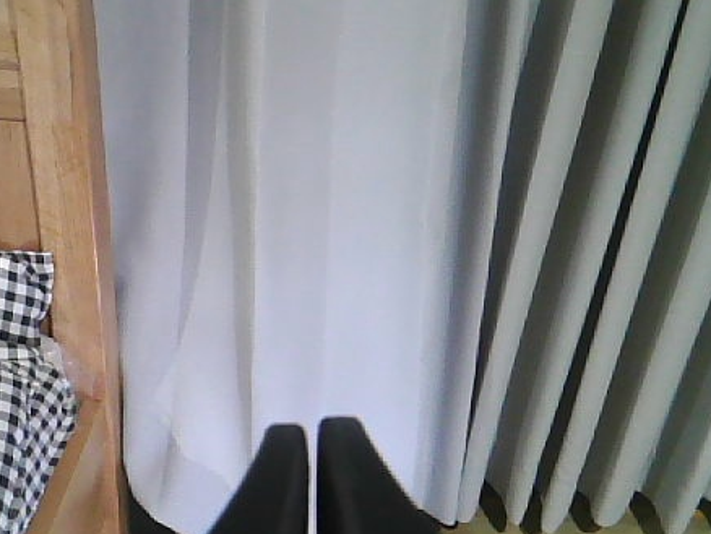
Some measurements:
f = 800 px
Tell me the distance from the viewpoint to the light wooden post @ [52, 231]. [centimeters] Answer: 85.8 centimetres
Is pixel [658, 505] more remote from the camera than pixel [67, 314]? Answer yes or no. Answer: Yes
Depth to pixel [593, 15], please. [centimeters] Answer: 97.3 centimetres
Farther one, pixel [690, 434] or pixel [64, 77]? Answer: Pixel [690, 434]
